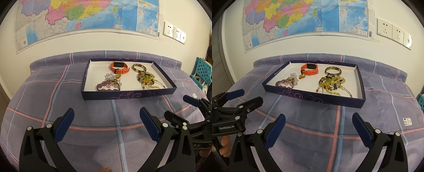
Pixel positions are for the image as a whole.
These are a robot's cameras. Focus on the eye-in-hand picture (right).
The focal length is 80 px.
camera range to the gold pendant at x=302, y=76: 27.5 centimeters
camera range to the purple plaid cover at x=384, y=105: 16.2 centimeters
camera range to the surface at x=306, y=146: 11.2 centimeters
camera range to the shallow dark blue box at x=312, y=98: 19.1 centimeters
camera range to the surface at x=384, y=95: 19.0 centimeters
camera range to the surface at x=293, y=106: 18.6 centimeters
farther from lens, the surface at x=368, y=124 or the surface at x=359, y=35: the surface at x=359, y=35
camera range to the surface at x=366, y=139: 6.1 centimeters
